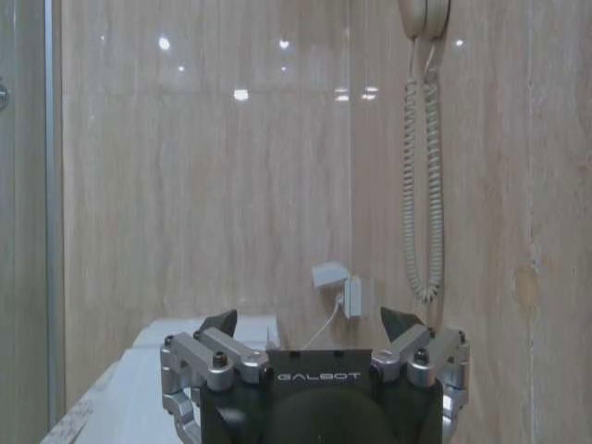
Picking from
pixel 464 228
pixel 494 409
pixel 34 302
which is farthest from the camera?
pixel 34 302

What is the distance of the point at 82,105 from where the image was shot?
43.63 inches

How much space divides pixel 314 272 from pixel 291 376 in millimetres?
860

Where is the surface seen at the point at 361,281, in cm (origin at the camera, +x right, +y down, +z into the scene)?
(21.3, 13.6, 96.1)

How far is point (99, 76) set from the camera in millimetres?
1109

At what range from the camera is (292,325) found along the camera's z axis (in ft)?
3.642

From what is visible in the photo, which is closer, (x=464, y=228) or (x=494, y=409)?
(x=494, y=409)

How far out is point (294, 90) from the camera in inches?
43.81

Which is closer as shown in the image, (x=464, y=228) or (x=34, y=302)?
(x=464, y=228)

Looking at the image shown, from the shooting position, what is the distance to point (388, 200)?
71.0 centimetres

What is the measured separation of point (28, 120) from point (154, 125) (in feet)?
1.308

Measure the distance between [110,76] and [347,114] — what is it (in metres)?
0.888

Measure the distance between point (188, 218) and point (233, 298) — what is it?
27.7cm

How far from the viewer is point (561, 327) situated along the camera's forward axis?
258 millimetres

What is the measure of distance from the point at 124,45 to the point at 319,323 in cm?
106.2

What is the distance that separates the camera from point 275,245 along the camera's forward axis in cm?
111.4

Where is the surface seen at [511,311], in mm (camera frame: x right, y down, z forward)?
(235, 70, 319)

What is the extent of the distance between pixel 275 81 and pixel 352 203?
0.444 meters

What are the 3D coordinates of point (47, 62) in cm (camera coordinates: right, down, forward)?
(-88.9, -43.9, 107.2)

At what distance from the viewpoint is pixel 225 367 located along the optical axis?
130 millimetres

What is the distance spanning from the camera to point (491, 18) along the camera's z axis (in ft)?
1.163

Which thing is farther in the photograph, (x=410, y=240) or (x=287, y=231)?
(x=287, y=231)

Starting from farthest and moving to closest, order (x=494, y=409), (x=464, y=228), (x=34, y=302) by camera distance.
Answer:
1. (x=34, y=302)
2. (x=464, y=228)
3. (x=494, y=409)
